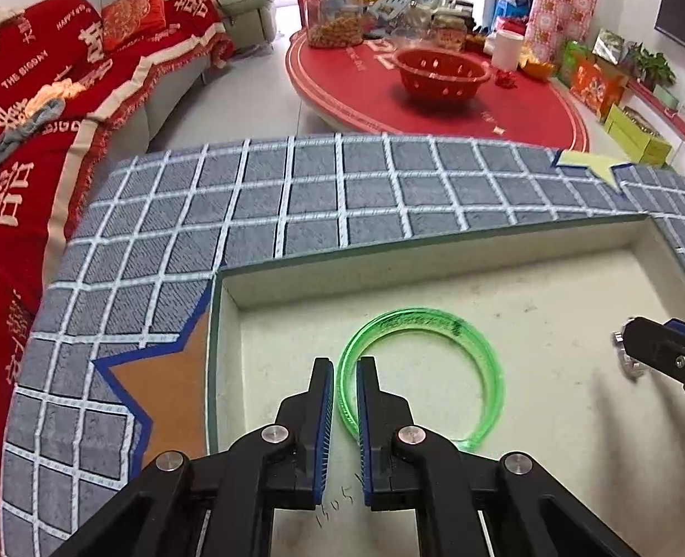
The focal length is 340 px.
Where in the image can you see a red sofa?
(10,112)

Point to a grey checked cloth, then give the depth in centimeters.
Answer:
[343, 188], 23.8 centimeters

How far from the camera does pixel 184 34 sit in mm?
1183

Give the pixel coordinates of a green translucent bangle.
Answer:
[452,344]

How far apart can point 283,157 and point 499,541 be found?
0.895ft

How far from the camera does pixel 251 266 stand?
157 mm

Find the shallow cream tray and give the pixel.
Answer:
(452,267)

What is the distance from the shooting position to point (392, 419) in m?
0.085

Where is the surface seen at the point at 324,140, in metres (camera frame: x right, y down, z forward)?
(-0.016, -0.116, 0.272)

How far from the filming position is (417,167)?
0.251m

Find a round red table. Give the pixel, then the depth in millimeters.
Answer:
(363, 93), 576 millimeters

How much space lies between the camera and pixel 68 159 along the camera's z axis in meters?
0.609

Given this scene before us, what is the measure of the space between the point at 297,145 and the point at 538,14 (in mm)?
2377

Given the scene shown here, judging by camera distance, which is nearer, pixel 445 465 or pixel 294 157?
pixel 445 465

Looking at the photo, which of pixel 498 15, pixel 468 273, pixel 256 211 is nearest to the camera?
pixel 468 273

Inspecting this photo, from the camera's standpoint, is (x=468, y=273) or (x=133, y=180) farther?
(x=133, y=180)

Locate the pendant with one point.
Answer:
(627, 360)

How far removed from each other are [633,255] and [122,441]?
354 millimetres

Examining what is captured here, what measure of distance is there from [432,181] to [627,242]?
159 millimetres

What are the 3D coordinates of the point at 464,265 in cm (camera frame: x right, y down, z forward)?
(6.5, -0.7, 17.5)

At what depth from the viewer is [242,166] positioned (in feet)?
0.852

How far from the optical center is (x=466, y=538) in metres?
0.043

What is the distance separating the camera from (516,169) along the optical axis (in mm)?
250
